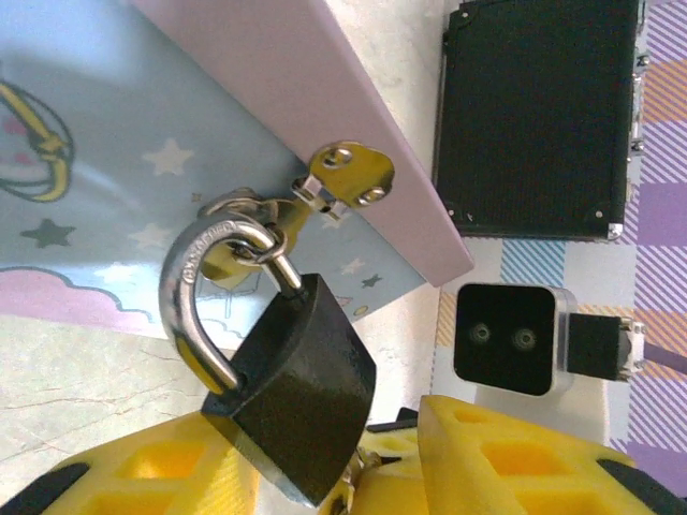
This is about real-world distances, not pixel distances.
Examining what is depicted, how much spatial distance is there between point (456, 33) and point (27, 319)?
569mm

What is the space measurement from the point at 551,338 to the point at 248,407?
130 mm

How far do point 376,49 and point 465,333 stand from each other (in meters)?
0.294

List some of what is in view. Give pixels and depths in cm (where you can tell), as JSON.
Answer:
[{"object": "small black padlock", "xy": [306, 392]}, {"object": "pale blue tin", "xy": [97, 172]}, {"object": "briefcase", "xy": [537, 107], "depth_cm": 48.7}]

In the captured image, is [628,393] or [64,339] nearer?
[64,339]

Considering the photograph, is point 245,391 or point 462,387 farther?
point 462,387

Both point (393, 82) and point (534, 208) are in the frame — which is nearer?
point (393, 82)

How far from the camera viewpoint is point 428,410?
8.4 centimetres

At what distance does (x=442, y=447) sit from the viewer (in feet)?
0.243

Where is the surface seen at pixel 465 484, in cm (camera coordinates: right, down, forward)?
(1.9, 3.4, 6.3)

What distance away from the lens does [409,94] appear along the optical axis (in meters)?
0.460

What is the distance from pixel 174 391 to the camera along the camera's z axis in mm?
197

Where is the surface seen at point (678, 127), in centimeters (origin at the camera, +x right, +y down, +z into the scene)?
(47.0, -18.2, 57.4)

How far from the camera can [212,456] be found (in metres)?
0.066

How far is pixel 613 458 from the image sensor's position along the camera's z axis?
6.4cm

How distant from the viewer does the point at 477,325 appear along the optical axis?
175mm

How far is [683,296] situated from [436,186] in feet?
1.169

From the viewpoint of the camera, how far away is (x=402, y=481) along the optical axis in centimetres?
9.4
